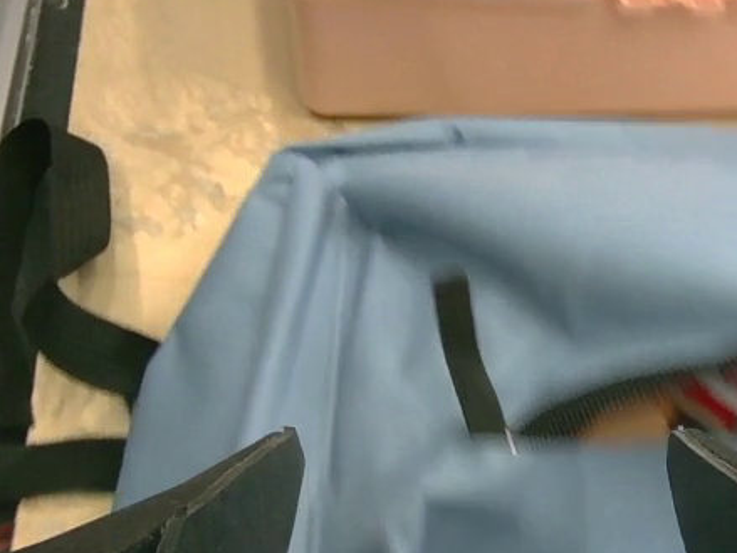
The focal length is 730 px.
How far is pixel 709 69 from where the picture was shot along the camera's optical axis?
0.440 m

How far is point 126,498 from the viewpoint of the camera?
0.263 meters

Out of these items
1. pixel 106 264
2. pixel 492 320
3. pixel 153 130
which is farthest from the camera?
pixel 153 130

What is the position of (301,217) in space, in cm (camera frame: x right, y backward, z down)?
(-2.5, -29.9, -2.4)

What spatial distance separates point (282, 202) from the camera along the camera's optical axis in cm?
31.4

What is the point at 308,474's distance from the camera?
22.4cm

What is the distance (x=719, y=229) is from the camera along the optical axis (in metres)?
0.205

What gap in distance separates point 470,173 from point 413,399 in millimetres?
92

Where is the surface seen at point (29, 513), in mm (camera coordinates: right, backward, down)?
(-129, -310, 92)

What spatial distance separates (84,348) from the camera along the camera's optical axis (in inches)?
11.85

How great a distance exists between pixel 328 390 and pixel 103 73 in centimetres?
31.6

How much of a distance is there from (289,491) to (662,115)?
432 millimetres

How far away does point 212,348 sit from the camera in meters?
0.282

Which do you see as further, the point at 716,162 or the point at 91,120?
the point at 91,120

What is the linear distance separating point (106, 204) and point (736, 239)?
0.296m

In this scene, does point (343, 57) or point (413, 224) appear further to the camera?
point (343, 57)

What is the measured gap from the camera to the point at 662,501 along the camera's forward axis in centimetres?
20.4

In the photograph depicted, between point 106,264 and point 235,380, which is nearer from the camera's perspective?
point 235,380

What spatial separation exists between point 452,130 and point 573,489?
0.193m

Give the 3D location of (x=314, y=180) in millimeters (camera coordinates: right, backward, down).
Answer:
(-21, -312, -40)

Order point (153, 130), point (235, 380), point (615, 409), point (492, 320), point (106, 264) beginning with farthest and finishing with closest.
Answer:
1. point (153, 130)
2. point (106, 264)
3. point (235, 380)
4. point (492, 320)
5. point (615, 409)

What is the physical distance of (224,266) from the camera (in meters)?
0.305

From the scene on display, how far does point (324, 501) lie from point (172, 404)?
8.5cm
